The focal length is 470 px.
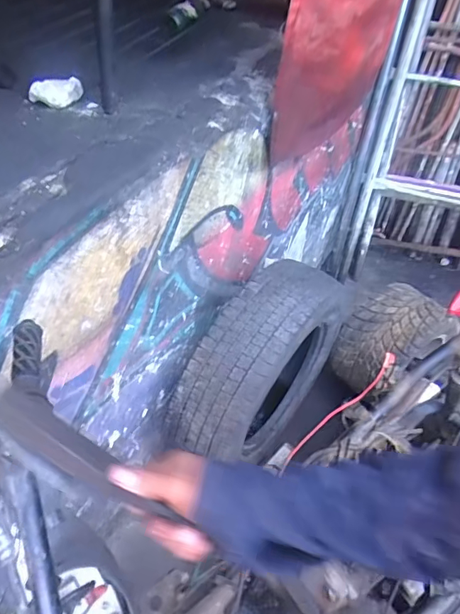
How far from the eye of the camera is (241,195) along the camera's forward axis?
1.192 meters

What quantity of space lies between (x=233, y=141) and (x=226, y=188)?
0.109m

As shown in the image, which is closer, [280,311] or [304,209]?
[280,311]

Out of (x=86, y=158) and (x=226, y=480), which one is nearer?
(x=226, y=480)

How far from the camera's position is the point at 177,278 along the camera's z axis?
1.059 m

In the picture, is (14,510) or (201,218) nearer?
(14,510)

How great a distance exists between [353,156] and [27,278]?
1793 millimetres

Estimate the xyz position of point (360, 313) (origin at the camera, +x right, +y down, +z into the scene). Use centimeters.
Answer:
(44.8, 2.3, 160.3)

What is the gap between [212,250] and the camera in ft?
3.841

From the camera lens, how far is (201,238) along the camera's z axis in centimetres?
108.2

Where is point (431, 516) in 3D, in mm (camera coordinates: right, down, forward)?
(167, 173, 385)

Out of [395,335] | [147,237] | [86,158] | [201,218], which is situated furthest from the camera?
[395,335]

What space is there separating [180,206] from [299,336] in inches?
16.21

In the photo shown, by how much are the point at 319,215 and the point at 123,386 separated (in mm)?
1276

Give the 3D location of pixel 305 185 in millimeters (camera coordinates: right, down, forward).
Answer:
(277, -443, 1706)

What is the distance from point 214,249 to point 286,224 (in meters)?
0.503

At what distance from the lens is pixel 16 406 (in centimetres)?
42.8

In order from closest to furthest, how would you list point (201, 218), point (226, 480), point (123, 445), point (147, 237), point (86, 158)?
1. point (226, 480)
2. point (86, 158)
3. point (147, 237)
4. point (201, 218)
5. point (123, 445)

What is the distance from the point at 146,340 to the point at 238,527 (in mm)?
702

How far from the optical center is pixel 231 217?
118.4cm

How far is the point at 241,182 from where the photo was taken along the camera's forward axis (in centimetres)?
116.5

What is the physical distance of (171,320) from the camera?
44.59 inches

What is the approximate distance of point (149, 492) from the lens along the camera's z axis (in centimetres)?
40.7
